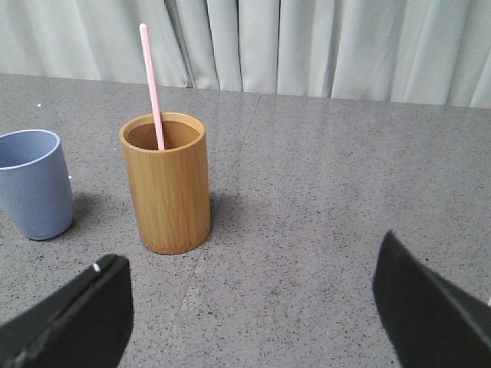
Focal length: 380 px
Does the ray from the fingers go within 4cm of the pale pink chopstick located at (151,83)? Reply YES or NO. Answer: NO
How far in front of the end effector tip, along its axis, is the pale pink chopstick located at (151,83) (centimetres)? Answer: 28.1cm more.
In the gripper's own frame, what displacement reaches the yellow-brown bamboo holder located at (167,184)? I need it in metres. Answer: Shift 0.075m left, 0.060m down and 0.227m forward.
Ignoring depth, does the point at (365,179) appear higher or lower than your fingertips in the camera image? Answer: In the camera image, the point at (365,179) appears higher than the fingertips.
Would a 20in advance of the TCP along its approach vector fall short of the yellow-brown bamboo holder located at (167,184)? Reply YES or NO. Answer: NO
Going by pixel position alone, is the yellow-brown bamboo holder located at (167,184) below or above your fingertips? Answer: The yellow-brown bamboo holder located at (167,184) appears above the fingertips in the image.
